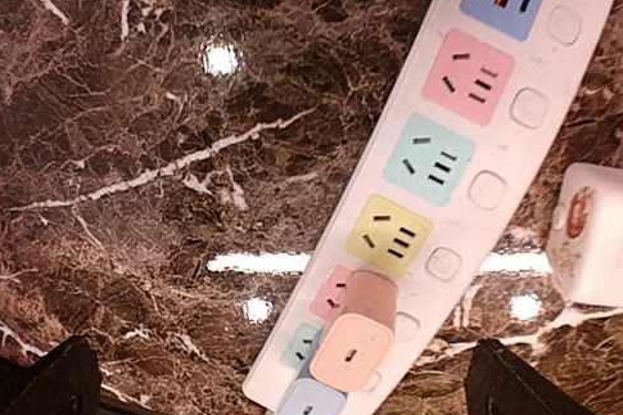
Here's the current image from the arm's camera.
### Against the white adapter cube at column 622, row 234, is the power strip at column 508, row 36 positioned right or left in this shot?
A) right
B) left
B)

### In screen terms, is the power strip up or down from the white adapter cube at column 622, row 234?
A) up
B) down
A)

